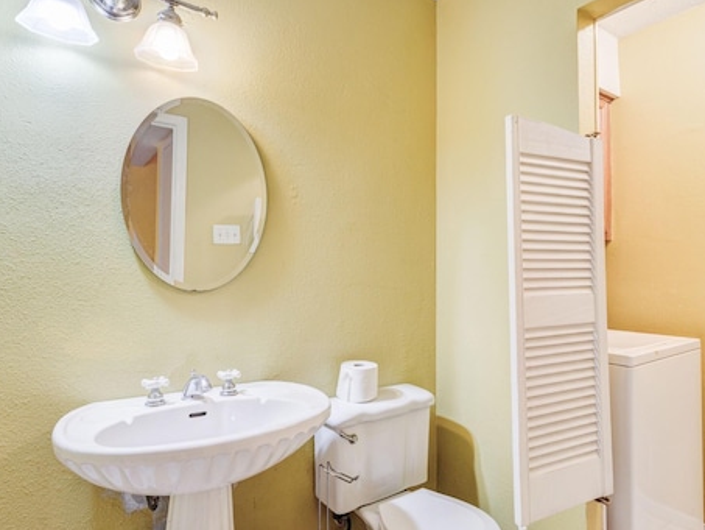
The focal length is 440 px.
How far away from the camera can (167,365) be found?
4.79 feet

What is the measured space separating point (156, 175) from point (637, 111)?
235cm

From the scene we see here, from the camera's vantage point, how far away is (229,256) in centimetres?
156

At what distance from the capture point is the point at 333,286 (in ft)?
5.77

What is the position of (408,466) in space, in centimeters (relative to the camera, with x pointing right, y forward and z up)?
(22, 170, -77)

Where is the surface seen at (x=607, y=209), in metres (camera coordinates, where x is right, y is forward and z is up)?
(1.39, 2.23, 0.30)

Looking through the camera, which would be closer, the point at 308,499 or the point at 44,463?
the point at 44,463

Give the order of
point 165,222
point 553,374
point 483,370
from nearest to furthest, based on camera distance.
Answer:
point 553,374, point 165,222, point 483,370

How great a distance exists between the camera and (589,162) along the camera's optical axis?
4.19 ft

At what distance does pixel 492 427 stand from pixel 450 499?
317 millimetres

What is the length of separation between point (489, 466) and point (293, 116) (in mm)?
1577

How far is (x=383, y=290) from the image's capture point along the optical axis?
6.17 feet

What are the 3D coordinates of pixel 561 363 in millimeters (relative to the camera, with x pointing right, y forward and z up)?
(601, 1206, -284)

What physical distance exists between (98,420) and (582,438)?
134 cm

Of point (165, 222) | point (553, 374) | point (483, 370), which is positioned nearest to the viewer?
point (553, 374)

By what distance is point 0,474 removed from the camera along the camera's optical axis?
1261mm

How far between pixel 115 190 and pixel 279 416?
2.73 feet

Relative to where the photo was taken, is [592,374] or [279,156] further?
[279,156]

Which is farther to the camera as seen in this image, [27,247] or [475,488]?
[475,488]

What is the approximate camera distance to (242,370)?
1.57m

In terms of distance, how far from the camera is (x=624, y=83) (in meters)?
2.26

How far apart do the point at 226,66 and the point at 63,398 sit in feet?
3.71

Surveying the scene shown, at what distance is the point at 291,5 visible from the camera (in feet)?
5.47
